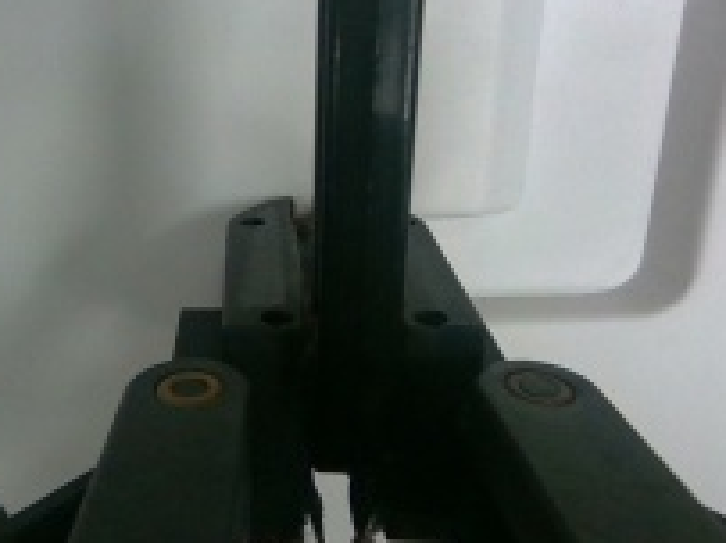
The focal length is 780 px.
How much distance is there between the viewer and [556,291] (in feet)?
0.404

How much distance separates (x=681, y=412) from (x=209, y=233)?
8.0cm

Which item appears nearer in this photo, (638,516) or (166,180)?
(638,516)

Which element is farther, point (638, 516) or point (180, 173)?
point (180, 173)

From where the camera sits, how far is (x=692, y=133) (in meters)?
0.116

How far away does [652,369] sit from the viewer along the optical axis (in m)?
0.127

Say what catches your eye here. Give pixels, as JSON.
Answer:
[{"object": "black handle bar", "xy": [370, 83]}]

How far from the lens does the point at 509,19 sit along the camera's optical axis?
0.107 metres

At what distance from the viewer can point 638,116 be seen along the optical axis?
115 mm

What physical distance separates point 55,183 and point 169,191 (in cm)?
1.6

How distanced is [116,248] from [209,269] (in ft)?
0.054

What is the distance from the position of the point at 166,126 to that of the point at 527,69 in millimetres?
50

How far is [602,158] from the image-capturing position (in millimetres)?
117

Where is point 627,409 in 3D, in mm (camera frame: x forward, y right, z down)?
(130, 41, 21)

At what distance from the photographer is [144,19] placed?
0.096 metres

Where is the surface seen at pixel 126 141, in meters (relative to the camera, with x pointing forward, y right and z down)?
(0.101, -0.032, -0.018)

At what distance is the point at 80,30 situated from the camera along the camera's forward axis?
94mm

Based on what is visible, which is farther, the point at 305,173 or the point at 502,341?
the point at 502,341
